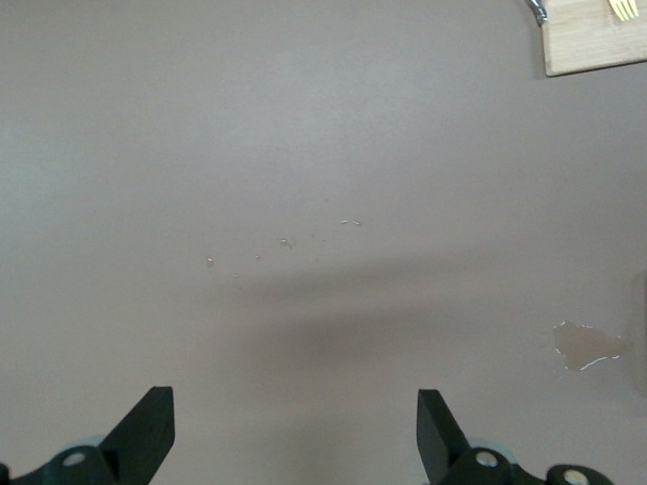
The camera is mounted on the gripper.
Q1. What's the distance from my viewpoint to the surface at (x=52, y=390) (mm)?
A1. 589 mm

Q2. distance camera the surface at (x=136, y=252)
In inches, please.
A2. 22 in

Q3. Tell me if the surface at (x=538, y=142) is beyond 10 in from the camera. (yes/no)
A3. yes

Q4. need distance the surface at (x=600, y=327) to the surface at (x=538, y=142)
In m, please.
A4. 0.26 m

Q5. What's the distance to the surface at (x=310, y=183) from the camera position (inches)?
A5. 21 in

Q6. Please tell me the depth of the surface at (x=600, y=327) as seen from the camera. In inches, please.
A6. 21 in

